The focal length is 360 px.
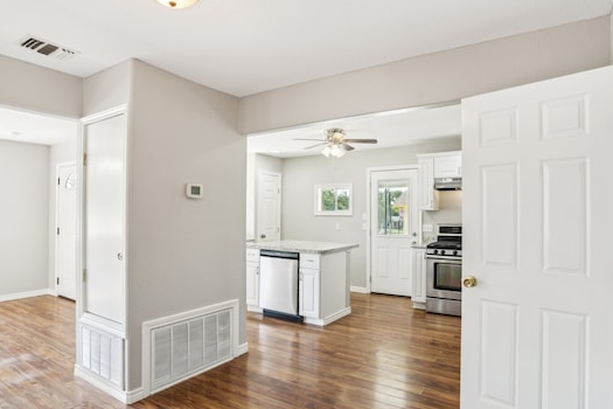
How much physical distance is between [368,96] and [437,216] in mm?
3474

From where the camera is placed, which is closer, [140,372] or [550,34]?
[550,34]

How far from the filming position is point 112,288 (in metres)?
2.83

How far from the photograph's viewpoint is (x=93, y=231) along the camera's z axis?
300 centimetres

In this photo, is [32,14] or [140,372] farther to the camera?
[140,372]

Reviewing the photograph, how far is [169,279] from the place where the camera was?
9.59 ft

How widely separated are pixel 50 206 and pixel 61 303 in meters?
1.68

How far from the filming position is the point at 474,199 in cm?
215

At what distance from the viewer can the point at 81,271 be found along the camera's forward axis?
307cm

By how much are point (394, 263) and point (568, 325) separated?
13.7 feet

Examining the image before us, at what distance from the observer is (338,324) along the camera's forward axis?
4.42m

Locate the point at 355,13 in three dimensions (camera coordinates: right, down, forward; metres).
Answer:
(0.28, -1.06, 2.03)

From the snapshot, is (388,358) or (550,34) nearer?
(550,34)

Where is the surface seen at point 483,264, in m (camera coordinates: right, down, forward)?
(1.06, 0.36, 2.11)

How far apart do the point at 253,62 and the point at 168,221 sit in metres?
1.39

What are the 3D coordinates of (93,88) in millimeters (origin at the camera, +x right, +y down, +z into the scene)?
(-1700, -932, 3031)

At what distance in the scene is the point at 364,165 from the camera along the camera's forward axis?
6286mm

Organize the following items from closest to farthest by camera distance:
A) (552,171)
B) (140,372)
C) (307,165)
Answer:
(552,171), (140,372), (307,165)

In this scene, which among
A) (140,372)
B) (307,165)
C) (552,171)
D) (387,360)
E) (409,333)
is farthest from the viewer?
(307,165)

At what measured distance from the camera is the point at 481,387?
211 cm

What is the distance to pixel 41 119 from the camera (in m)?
4.51

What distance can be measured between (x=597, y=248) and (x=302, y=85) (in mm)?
2354

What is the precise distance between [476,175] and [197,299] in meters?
2.39
